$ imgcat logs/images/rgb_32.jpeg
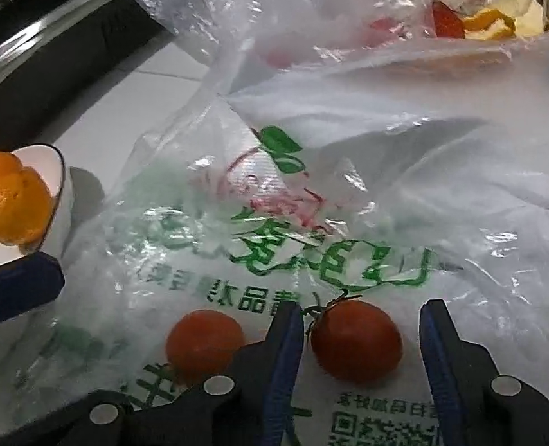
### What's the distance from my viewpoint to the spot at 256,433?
0.072 meters

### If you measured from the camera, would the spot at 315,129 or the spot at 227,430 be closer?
the spot at 227,430

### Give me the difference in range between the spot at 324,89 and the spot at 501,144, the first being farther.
0.034 meters

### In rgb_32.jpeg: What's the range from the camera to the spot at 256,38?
0.223 meters

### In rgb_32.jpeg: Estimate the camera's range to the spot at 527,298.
0.109 meters

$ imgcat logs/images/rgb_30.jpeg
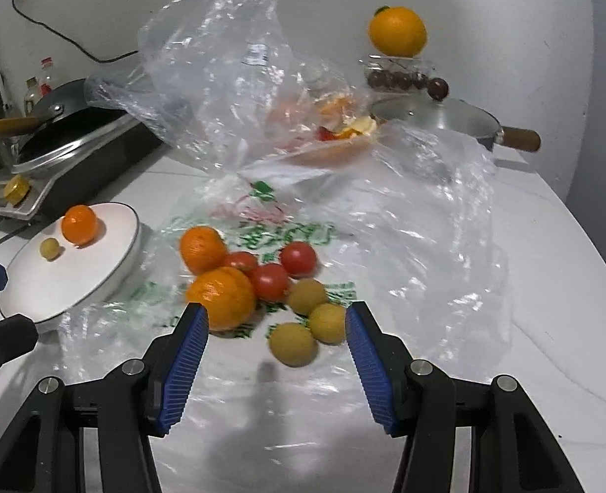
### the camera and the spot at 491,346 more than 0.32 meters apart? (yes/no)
no

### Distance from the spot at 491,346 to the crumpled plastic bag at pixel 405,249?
0.095 meters

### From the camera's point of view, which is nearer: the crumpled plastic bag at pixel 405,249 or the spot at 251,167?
the crumpled plastic bag at pixel 405,249

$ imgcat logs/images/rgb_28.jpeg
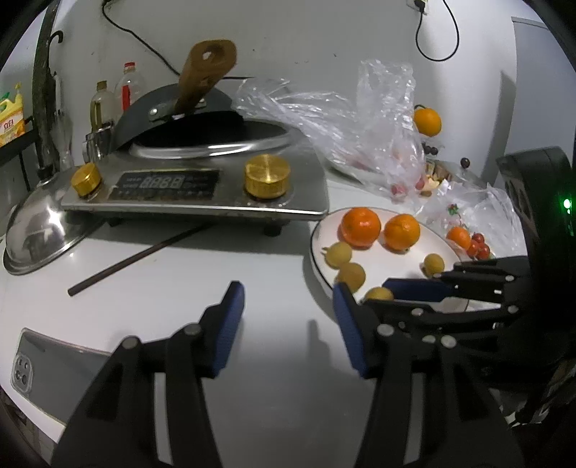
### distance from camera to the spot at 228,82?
0.478 meters

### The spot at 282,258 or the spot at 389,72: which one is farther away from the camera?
the spot at 389,72

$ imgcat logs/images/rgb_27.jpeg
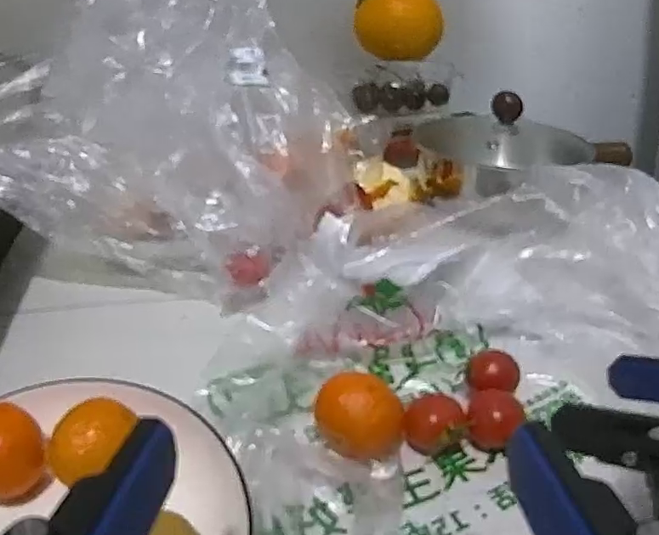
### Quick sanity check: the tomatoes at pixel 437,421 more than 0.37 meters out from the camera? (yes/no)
no

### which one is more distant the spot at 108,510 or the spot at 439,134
the spot at 439,134

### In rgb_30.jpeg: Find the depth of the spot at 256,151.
0.255 meters

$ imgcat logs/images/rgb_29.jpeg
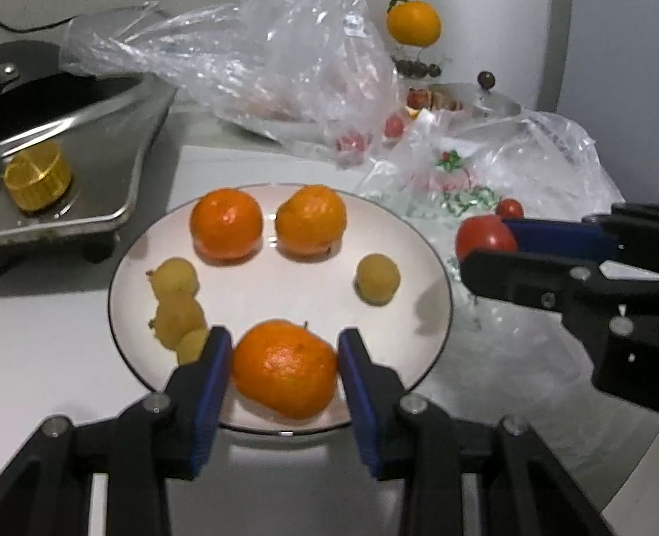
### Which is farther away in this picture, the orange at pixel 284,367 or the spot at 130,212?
the spot at 130,212

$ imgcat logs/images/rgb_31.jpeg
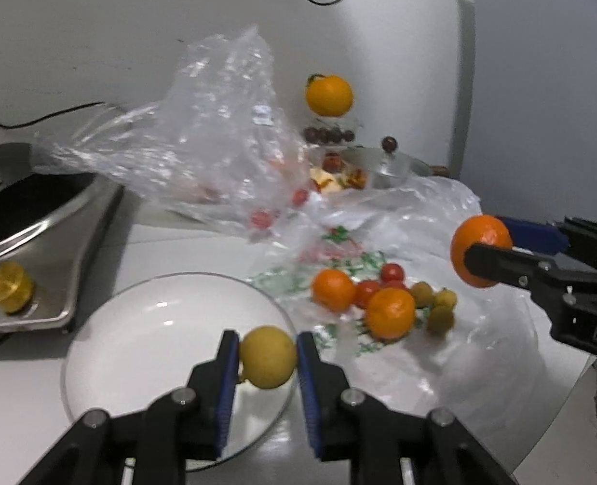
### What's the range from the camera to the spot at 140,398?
0.167 meters

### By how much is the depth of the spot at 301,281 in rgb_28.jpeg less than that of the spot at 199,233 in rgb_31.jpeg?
0.176 meters

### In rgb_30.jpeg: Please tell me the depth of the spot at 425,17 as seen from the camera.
0.435 meters

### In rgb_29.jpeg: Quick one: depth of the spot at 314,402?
0.113 meters

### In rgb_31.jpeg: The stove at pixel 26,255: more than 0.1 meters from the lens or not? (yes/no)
yes

